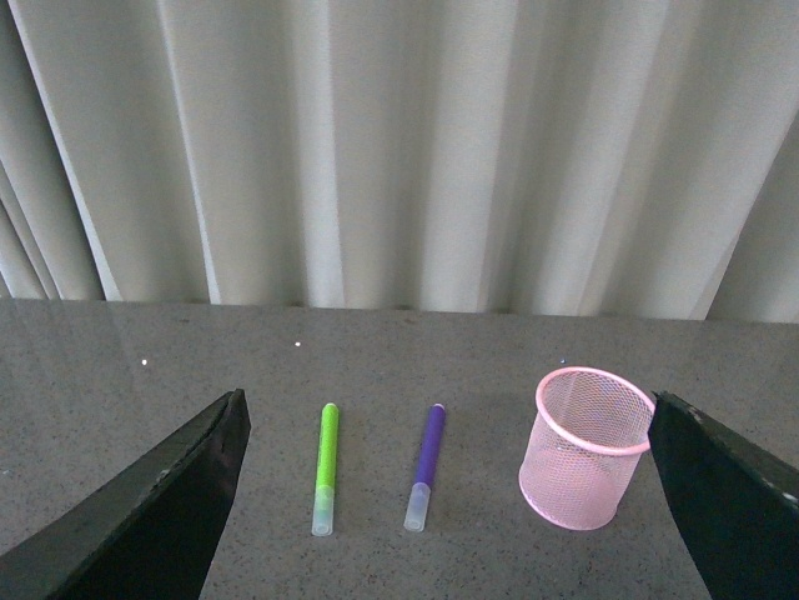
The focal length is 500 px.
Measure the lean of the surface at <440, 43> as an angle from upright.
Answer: Approximately 7 degrees.
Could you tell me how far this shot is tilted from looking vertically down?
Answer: Approximately 59 degrees.
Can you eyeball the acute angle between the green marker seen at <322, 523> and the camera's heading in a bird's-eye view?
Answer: Approximately 5 degrees.
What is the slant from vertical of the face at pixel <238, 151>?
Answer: Approximately 4 degrees.
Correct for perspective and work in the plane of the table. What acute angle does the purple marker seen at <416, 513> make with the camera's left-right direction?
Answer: Approximately 78 degrees.
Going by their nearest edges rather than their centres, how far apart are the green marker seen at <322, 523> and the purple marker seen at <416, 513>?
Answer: Approximately 6 centimeters.
